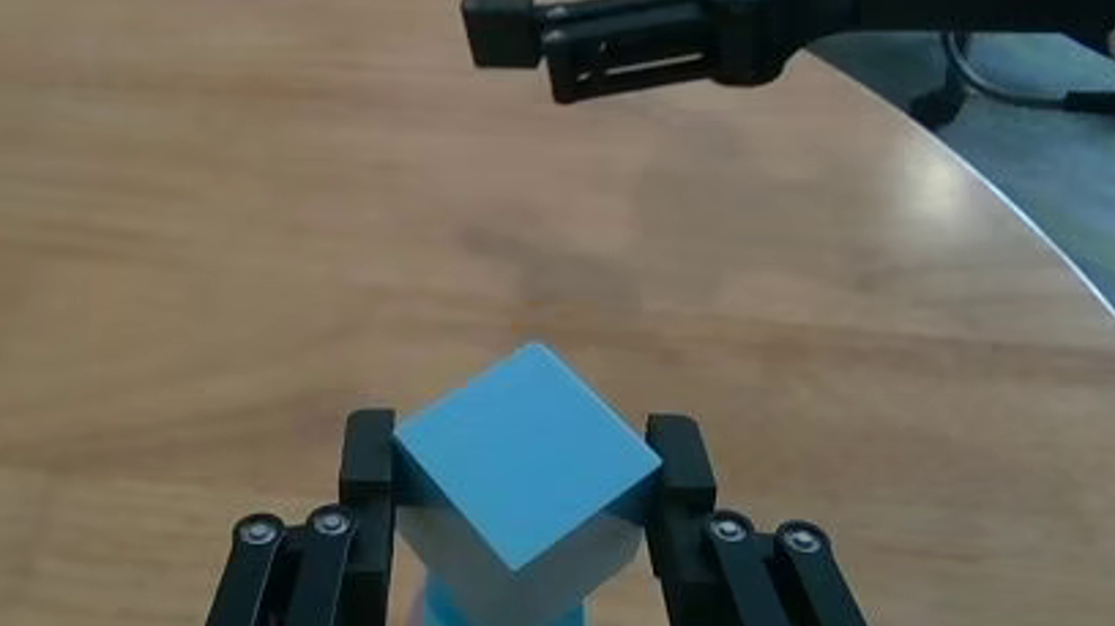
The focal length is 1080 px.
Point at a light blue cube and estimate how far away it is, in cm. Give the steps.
Position in the image: (526, 477)
Edges: (454, 391), (595, 586)
Span in pixels = √((595 - 454)² + (586 - 391)²) = 241 px
Actual span ≈ 3.9 cm
Distance from the camera = focal length × actual span / span in pixels = 1080 × 3.9 / 241 = 17.5 cm
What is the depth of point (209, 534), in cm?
26.6
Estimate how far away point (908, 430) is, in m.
0.300
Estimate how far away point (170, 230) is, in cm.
34.4
